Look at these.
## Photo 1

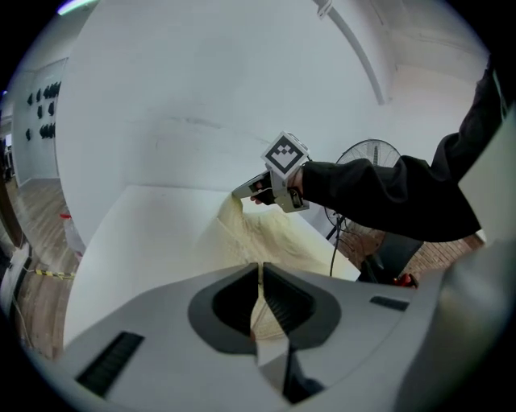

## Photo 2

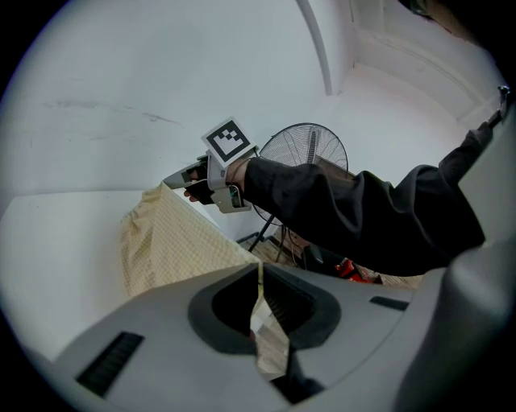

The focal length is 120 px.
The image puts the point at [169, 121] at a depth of 347 mm.
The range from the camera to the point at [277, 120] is 789 mm.
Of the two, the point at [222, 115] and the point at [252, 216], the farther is the point at [252, 216].
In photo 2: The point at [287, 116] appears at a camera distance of 835 mm.
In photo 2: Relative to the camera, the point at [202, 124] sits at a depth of 452 mm.
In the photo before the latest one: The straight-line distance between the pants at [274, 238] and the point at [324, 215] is 1130 mm.
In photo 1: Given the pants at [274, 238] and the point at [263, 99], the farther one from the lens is the point at [263, 99].
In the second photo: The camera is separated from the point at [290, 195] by 182 mm.
